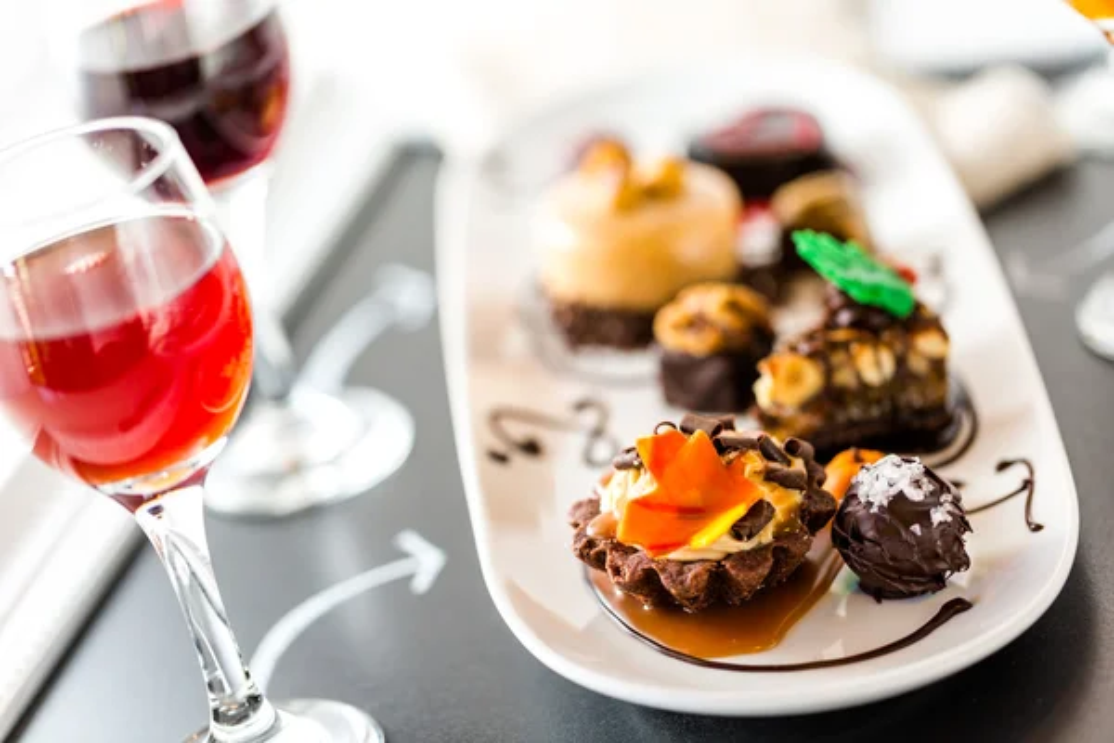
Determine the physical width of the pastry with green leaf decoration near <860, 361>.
6.0 cm.

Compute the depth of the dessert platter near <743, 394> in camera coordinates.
67.2 cm.

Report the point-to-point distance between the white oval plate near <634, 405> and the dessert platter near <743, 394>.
3.7 cm.

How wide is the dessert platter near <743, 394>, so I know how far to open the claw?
17.9 cm.

